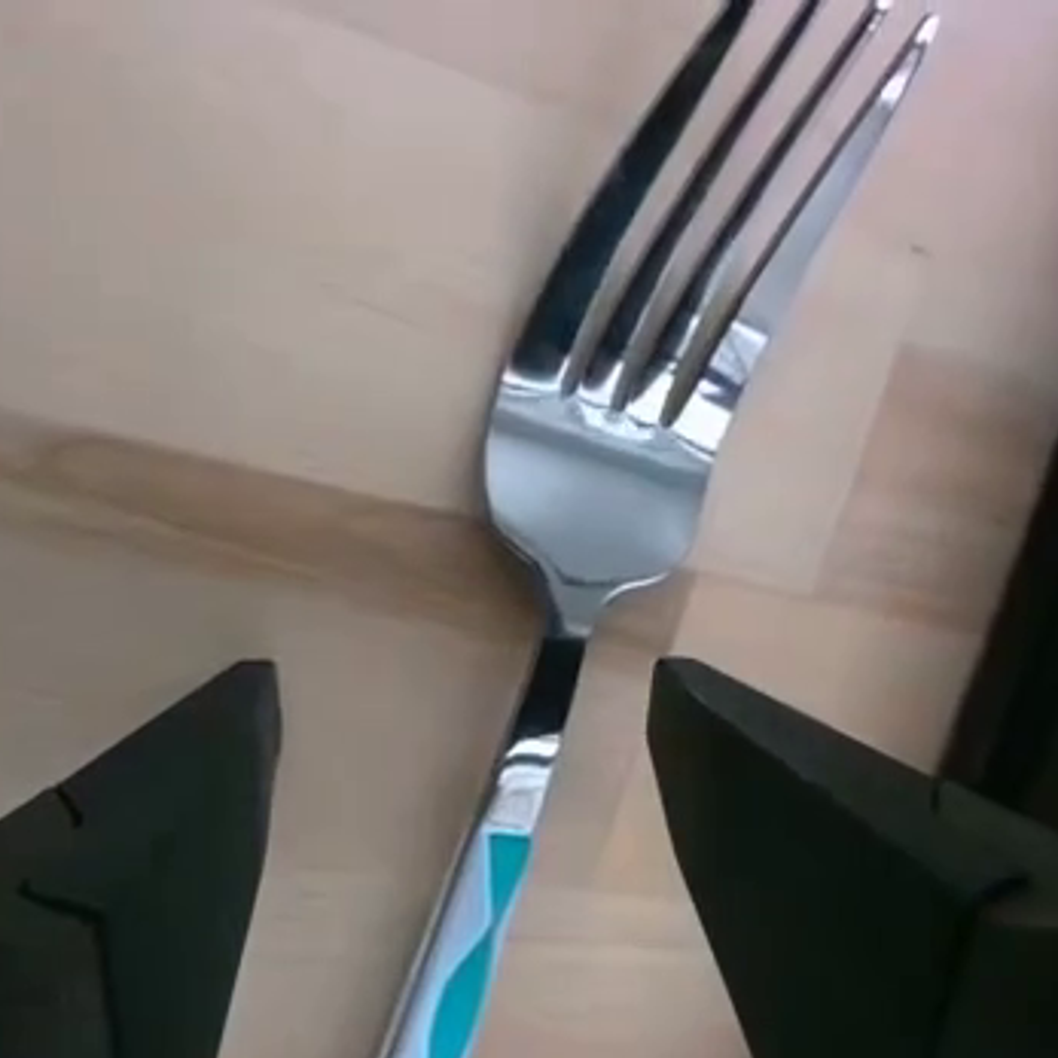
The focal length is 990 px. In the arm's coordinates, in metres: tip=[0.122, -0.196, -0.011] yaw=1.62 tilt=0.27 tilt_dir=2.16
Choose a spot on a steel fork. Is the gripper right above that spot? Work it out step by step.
Steel fork: pixel (614, 501)
Where the gripper would land: (487, 718)
Gap right in the image ~ 0.013 m
Gap up in the image ~ 0.023 m
Image right, in the arm's axes = (cos(yaw), sin(yaw)) = (cos(1.62), sin(1.62)) = (-0.049, 0.999)
Image up, in the arm's axes = (-sin(yaw), cos(yaw)) = (-0.999, -0.049)
Move = gap right * image right + gap up * image up = 0.013 * (-0.049, 0.999) + 0.023 * (-0.999, -0.049) = (-0.024, 0.012) m
Goal = tip + move = (0.122, -0.196) + (-0.024, 0.012) = (0.098, -0.184) m
Length of the move = sqrt((-0.024)**2 + 0.012**2) = 0.027 m
Lined up (within 0.02 m)? 0.027 >= 0.02, so no
